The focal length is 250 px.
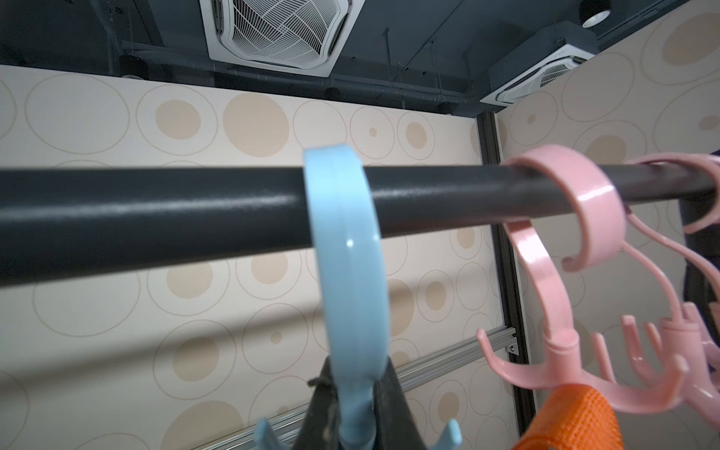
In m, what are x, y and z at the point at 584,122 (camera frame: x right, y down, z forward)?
(0.425, -0.179, 0.469)

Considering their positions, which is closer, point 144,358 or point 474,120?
point 144,358

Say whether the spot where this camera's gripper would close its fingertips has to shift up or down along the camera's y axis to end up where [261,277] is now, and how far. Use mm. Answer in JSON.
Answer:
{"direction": "down", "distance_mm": 30}

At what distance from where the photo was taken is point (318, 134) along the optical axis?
1.541 feet

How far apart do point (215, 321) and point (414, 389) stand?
399mm

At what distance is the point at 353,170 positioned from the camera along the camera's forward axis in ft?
0.200

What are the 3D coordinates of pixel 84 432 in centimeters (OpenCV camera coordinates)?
(-34.0, 24.3, 31.3)

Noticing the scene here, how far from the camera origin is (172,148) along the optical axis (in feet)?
1.229

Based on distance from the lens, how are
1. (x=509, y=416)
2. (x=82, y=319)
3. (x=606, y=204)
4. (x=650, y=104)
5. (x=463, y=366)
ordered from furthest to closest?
1. (x=509, y=416)
2. (x=463, y=366)
3. (x=650, y=104)
4. (x=82, y=319)
5. (x=606, y=204)

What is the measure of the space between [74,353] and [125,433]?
0.118 m

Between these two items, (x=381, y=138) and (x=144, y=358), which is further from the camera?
(x=381, y=138)

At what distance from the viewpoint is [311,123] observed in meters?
0.466

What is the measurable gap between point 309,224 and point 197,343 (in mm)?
411

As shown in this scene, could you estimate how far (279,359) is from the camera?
0.412 metres

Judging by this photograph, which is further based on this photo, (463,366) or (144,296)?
(463,366)

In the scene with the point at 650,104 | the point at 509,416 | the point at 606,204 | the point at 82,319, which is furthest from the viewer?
the point at 509,416

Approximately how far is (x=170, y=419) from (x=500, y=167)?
48.7 centimetres

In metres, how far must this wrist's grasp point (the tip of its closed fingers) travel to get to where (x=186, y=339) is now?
0.378

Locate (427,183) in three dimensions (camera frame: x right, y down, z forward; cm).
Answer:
(2.1, -1.1, 7.3)

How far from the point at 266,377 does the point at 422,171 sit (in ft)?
1.441

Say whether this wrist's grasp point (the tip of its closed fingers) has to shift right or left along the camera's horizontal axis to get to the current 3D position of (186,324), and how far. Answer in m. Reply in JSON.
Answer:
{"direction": "left", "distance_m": 0.246}

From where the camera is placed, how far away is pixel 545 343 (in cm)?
10.8

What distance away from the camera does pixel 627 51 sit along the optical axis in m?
0.409

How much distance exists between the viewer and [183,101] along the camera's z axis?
386 mm

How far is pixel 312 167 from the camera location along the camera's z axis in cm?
6.1

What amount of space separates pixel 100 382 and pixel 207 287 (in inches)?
6.16

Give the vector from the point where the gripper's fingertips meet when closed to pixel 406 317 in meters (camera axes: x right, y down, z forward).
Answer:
(0.101, 0.129, 0.421)
